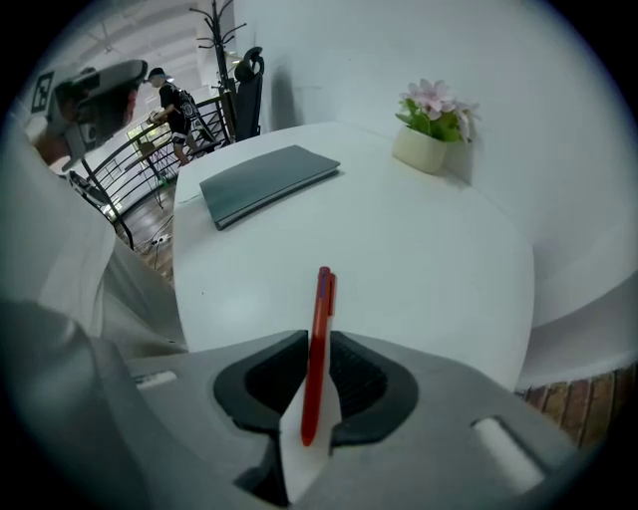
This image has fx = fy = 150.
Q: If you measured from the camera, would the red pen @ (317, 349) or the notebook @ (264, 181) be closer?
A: the red pen
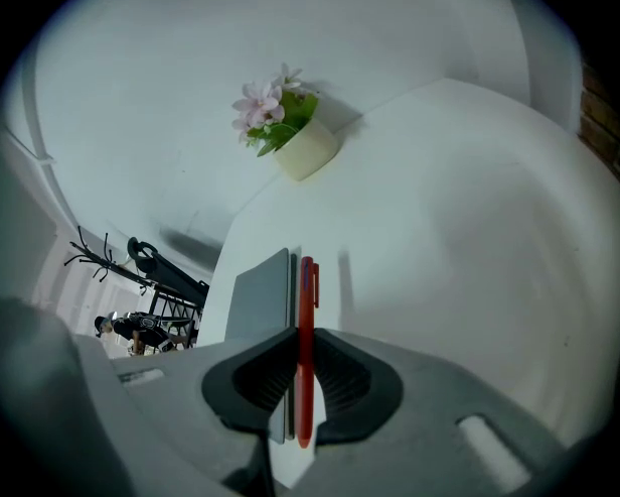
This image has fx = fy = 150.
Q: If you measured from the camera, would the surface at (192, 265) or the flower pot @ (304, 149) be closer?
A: the flower pot @ (304, 149)
